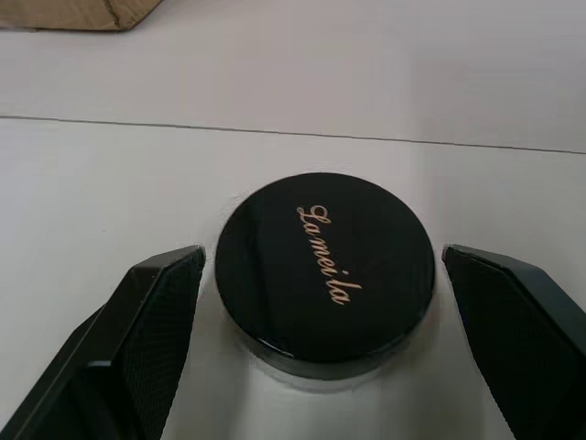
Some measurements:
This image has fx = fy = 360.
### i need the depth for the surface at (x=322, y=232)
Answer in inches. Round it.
3

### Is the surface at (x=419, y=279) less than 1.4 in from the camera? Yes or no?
no

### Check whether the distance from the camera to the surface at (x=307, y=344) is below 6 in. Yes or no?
yes

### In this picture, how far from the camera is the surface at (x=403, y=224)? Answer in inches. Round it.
3

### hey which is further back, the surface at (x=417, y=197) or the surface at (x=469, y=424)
surface at (x=417, y=197)

